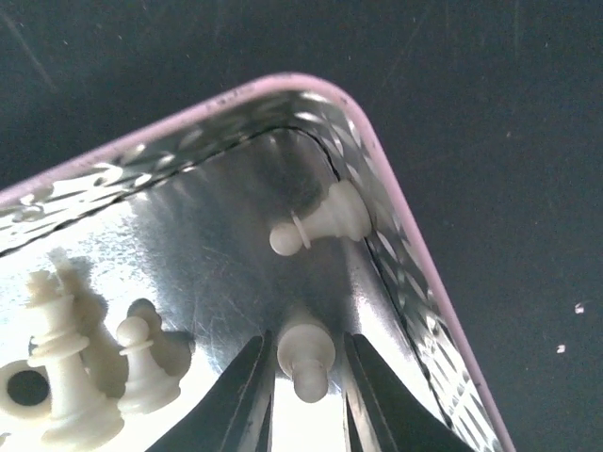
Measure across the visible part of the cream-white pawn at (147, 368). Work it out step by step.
Actual span ≈ 2.2 cm
Edge pixels: (146, 323), (149, 412)
Apparent span = √((149 - 146)² + (412 - 323)²) = 89 px
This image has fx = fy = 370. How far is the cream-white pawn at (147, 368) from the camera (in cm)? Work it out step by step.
Distance = focal length × actual span / apparent span = 370 × 2.2 / 89 = 9.1 cm
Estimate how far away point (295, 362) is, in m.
0.091
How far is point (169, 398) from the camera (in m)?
0.094
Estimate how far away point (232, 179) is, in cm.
10.1
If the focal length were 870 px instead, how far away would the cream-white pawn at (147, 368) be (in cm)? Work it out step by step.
Distance = focal length × actual span / apparent span = 870 × 2.2 / 89 = 21.5 cm
